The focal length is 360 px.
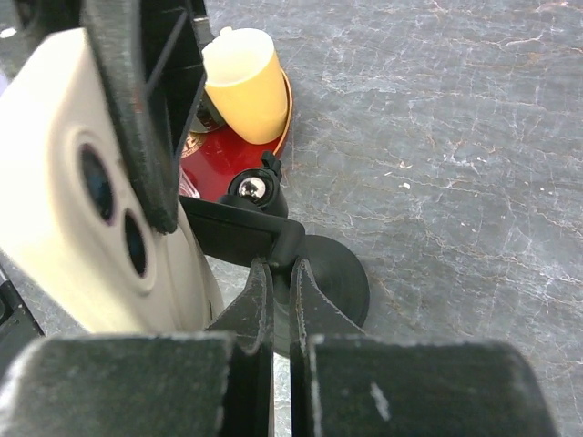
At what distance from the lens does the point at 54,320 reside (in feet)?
1.254

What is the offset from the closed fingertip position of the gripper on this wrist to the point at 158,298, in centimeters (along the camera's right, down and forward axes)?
(-3.0, -0.1, -6.2)

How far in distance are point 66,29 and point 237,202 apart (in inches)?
3.56

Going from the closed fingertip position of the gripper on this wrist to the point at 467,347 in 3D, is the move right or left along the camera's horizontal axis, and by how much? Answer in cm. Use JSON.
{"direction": "right", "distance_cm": 1.9}

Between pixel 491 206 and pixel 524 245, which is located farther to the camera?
pixel 491 206

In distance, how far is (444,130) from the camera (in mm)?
374

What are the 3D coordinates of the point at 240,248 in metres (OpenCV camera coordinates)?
(-0.022, 0.013, 0.157)

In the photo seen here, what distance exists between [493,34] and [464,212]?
0.812 ft

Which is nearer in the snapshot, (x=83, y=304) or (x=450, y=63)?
(x=83, y=304)

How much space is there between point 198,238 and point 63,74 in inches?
3.89

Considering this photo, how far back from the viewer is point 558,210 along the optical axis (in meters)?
0.307

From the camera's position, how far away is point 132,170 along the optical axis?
0.088m

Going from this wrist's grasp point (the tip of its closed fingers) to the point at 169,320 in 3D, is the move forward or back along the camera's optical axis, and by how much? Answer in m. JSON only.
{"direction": "back", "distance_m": 0.057}

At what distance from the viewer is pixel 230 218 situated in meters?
0.148

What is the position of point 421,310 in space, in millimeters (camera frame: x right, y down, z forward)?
(110, 77, 296)

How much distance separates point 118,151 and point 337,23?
1.640 feet

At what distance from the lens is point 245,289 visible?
10.7 centimetres

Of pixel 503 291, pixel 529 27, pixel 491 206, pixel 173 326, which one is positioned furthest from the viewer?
pixel 529 27

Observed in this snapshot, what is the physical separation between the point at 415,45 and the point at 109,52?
1.462 feet

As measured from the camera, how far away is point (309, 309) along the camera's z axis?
0.307ft

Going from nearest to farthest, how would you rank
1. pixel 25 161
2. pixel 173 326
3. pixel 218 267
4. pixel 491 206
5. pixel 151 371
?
pixel 151 371
pixel 25 161
pixel 173 326
pixel 491 206
pixel 218 267

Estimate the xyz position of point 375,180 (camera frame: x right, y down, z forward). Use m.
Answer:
(0.088, -0.039, 0.365)

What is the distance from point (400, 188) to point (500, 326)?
0.491 ft

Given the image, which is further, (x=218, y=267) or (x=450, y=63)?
(x=450, y=63)

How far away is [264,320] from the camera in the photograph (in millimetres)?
87

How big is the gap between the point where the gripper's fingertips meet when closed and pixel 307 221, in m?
0.215

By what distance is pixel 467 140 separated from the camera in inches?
14.20
